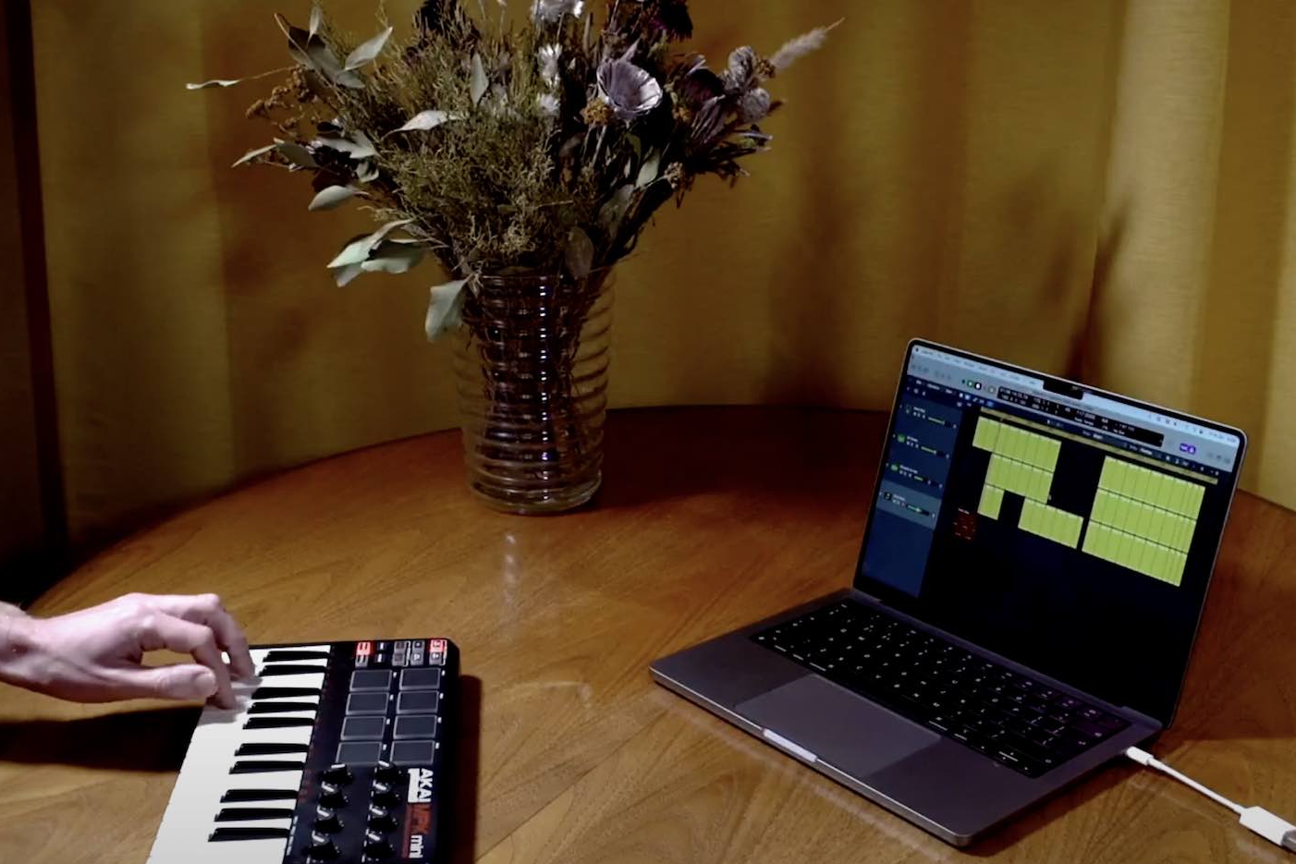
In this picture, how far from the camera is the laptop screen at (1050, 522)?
70.2 inches.
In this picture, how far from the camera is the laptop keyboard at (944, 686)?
69.2 inches.
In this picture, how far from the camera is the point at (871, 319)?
93.9 inches.
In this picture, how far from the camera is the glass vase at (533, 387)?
79.4 inches.
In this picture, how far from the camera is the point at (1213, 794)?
64.7 inches.
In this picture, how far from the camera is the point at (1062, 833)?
63.5 inches.
